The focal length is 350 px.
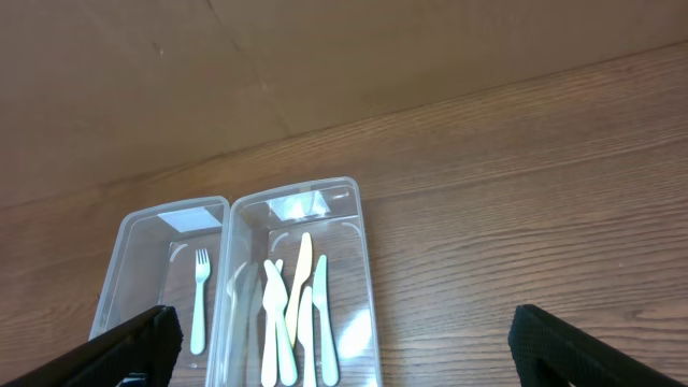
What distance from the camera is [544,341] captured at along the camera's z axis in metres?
0.079

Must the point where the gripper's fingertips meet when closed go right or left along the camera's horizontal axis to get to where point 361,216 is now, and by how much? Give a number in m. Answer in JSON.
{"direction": "right", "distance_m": 0.027}

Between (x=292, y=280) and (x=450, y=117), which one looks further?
(x=450, y=117)

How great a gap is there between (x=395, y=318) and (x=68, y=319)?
0.564 m

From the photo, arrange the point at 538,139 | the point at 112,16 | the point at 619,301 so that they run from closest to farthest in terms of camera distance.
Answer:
the point at 619,301 < the point at 112,16 < the point at 538,139

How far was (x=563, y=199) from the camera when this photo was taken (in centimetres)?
47.6

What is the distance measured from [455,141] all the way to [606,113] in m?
0.222

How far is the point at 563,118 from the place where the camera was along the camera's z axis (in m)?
0.533

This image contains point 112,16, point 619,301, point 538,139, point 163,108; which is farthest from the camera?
point 163,108

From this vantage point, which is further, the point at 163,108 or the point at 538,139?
the point at 163,108

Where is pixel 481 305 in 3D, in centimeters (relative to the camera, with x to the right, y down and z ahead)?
(17.8, 14.4, 44.1)

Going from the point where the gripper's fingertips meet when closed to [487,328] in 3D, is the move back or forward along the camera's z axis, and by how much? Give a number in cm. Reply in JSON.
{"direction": "forward", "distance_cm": 33.2}

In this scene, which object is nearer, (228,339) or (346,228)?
(228,339)

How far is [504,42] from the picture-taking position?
0.516 meters

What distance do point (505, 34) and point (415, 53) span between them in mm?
131

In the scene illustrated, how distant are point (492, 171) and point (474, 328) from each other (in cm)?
22.9

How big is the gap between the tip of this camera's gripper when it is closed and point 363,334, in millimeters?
397

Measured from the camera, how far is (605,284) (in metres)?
0.416

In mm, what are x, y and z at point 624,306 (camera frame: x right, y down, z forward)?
(329, 133, 401)

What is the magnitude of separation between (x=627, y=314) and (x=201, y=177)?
26.86 inches

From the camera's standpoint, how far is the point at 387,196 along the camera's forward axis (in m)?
0.550

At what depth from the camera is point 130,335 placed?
75mm

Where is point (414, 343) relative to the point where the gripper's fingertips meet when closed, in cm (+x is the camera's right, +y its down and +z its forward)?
(9.4, 15.7, 34.6)

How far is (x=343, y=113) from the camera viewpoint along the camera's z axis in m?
0.618

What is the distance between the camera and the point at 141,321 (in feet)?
0.262

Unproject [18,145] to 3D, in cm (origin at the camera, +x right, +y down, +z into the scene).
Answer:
(-57.8, -8.4, 62.1)

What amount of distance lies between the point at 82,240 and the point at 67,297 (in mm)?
113
